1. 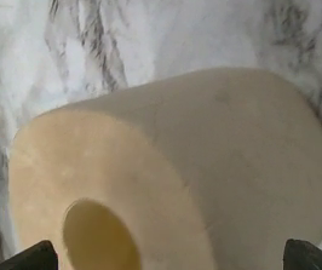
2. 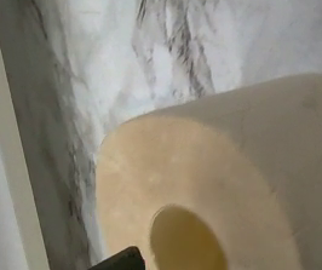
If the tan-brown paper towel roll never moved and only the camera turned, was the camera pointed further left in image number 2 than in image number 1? yes
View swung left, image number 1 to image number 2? yes
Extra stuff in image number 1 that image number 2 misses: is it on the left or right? right
